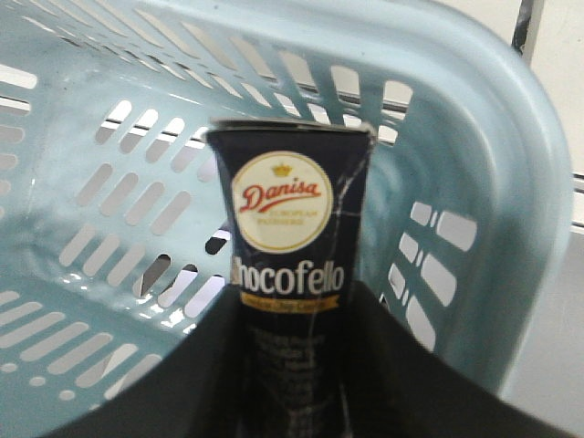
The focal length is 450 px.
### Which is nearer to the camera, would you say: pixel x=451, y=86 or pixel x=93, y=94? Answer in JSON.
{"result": "pixel x=451, y=86"}

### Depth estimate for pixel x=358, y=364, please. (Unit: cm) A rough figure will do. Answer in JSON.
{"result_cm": 9}

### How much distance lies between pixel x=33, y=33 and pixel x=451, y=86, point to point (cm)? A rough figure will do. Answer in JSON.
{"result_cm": 24}

